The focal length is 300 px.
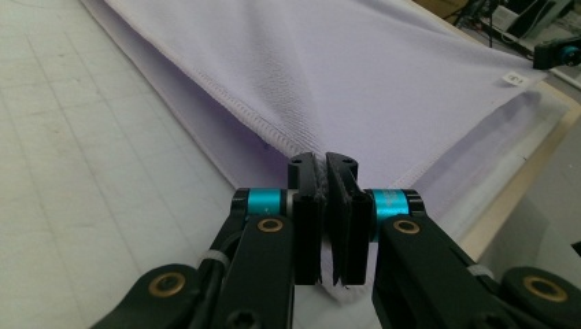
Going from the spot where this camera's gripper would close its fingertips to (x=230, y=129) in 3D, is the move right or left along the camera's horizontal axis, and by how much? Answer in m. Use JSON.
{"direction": "left", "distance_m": 0.043}

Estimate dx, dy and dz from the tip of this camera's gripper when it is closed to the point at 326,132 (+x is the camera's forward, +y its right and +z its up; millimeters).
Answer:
(75, 13, 28)

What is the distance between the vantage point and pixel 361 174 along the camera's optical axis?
0.570ft

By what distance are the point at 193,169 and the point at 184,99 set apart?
0.169ft

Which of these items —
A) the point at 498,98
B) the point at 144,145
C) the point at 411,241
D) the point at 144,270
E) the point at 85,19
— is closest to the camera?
the point at 411,241

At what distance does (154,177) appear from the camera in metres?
0.139

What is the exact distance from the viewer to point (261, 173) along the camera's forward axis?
149mm

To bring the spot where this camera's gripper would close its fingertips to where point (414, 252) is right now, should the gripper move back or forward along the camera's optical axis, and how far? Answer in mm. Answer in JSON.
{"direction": "back", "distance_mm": 50}

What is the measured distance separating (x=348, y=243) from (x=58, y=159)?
13.2cm

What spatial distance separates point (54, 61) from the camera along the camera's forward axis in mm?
172

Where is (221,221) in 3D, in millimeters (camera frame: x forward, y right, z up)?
(134, -31, -26)

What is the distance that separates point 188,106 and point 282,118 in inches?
2.18

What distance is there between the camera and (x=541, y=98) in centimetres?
34.5

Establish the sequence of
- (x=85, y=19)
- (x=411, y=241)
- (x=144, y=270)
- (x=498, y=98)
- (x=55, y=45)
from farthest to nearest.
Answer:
(x=498, y=98)
(x=85, y=19)
(x=55, y=45)
(x=144, y=270)
(x=411, y=241)

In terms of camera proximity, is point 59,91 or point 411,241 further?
point 59,91

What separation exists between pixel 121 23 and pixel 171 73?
6.4 centimetres

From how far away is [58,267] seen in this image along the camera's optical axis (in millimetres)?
105

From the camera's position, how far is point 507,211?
19.1 centimetres

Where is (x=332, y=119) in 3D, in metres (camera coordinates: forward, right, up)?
(0.200, 0.028, 0.030)

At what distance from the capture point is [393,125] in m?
0.220

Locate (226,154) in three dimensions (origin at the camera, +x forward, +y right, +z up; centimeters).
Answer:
(15.2, -3.3, 0.5)

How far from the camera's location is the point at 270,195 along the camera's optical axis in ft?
0.279

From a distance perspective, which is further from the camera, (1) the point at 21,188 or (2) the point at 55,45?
(2) the point at 55,45

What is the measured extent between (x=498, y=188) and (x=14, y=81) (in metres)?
0.299

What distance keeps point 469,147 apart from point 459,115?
40mm

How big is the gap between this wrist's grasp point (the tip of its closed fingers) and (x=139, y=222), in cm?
7.5

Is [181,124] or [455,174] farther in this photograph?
[455,174]
